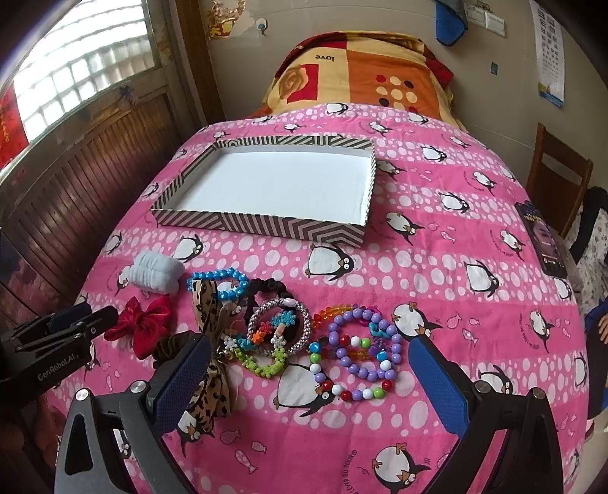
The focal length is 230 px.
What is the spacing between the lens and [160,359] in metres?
0.18

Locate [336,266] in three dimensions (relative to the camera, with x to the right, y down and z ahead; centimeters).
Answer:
(3.4, -0.4, 25.7)

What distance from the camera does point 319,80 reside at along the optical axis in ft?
1.56

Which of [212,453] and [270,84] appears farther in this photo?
[270,84]

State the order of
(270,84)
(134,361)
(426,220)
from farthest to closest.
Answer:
(270,84) → (426,220) → (134,361)

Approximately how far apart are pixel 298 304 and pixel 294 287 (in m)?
0.05

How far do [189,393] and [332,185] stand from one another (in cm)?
33.0

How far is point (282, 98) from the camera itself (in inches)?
20.56

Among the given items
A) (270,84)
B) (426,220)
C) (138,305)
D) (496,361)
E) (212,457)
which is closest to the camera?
(212,457)

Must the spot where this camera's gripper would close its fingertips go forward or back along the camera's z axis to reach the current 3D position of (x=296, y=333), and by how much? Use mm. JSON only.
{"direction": "forward", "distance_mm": 79}

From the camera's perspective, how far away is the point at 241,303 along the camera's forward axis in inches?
9.45

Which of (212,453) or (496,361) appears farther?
(496,361)

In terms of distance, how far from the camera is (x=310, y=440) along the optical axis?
6.14 inches

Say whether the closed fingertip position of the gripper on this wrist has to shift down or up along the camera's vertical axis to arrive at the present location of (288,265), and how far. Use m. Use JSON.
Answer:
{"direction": "up", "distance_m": 0.041}

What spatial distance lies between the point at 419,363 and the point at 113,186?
69.2cm

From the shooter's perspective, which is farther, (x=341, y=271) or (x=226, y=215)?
(x=226, y=215)

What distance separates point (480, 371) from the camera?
168 mm

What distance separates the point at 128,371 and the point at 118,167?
20.96 inches

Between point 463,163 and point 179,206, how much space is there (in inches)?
21.14

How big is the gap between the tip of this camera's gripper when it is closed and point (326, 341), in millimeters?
70

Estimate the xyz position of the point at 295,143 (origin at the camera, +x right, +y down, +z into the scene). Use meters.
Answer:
(-0.021, -0.240, 0.398)

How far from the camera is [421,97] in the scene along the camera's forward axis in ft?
1.44

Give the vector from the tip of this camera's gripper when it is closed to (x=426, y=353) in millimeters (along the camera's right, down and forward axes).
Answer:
(52, 0, -40)

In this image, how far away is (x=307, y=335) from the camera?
7.71 inches

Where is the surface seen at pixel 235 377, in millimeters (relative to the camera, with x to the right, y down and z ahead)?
(-65, 100, 193)

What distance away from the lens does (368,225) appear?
0.29 metres

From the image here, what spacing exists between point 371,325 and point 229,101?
953 millimetres
